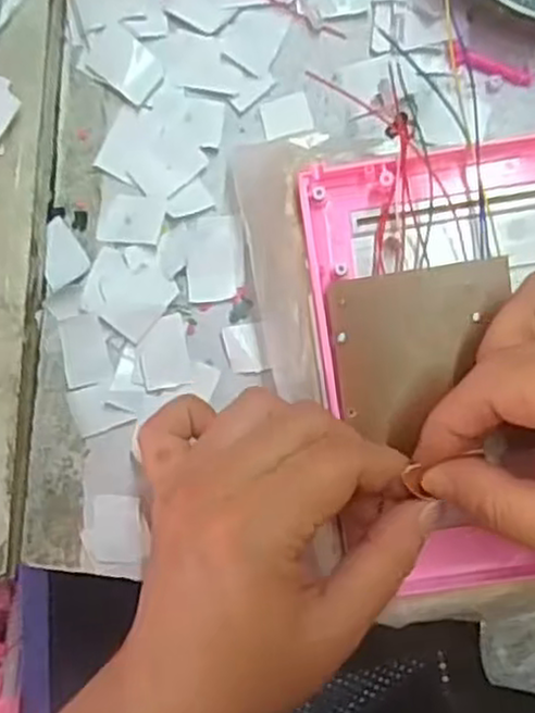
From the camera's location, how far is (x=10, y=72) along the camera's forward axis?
1.097 ft

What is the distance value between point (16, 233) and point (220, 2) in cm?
12.4

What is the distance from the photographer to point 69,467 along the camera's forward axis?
34.6cm

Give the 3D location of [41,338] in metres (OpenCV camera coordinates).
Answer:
(-0.098, -0.006, 0.348)

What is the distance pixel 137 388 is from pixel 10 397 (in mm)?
52

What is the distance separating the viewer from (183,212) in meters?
0.344

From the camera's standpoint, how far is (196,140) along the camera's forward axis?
0.345 meters

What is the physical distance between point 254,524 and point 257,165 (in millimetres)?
152

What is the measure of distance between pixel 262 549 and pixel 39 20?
0.234m

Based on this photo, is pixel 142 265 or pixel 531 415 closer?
pixel 531 415

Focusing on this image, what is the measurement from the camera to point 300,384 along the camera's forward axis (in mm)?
307

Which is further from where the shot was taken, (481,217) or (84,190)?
(84,190)

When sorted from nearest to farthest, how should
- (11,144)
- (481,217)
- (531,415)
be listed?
(531,415) < (481,217) < (11,144)

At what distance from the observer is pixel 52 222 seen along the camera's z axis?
1.141ft

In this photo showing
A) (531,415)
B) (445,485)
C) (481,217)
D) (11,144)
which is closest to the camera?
(531,415)

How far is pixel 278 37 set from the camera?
0.343m

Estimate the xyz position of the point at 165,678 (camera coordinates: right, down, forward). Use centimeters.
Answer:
(-3.3, 10.5, 24.4)

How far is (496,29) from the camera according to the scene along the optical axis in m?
0.338

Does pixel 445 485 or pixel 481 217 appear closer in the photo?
pixel 445 485

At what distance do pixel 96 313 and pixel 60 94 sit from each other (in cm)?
9.0

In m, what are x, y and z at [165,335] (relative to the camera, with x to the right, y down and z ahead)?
(-0.043, -0.007, 0.341)

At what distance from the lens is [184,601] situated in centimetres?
23.9

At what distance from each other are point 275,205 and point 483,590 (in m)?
0.168
